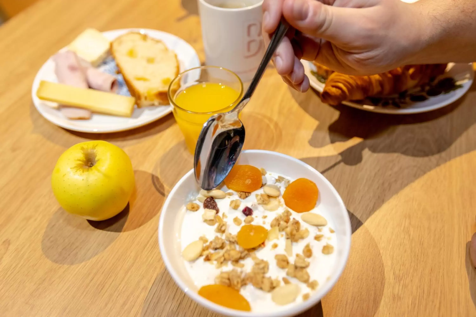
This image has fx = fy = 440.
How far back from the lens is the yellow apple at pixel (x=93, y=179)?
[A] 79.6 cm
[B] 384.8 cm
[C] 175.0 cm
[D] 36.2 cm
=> [D]
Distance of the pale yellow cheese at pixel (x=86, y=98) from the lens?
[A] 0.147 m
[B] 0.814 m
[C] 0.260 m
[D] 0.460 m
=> [D]
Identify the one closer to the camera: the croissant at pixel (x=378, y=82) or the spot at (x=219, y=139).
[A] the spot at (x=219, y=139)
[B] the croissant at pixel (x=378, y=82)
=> [A]
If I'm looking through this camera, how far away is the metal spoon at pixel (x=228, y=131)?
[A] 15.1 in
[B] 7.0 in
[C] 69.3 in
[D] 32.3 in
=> [A]
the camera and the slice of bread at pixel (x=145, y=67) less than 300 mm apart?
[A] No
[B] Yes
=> [A]
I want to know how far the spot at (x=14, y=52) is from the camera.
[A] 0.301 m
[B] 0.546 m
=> [B]
